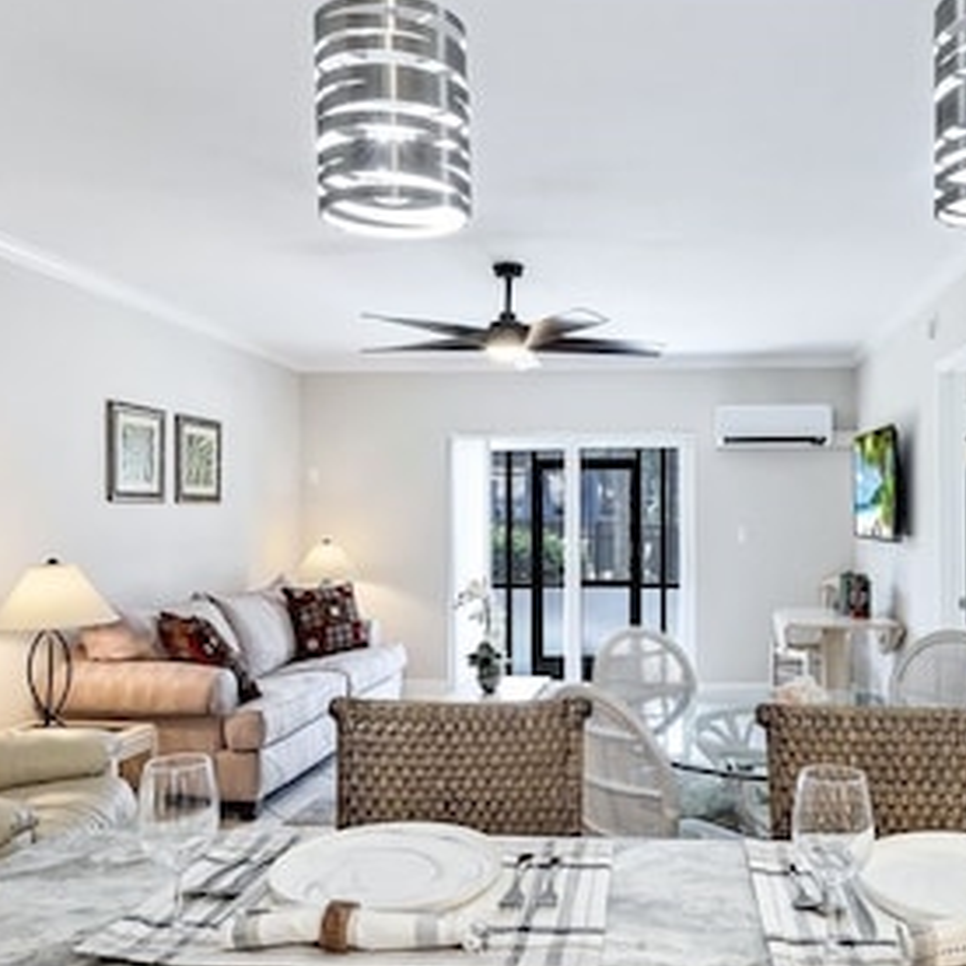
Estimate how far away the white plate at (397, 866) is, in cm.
119.5
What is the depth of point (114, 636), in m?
4.75
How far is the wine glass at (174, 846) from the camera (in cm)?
117.2
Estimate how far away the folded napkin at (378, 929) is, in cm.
104.1
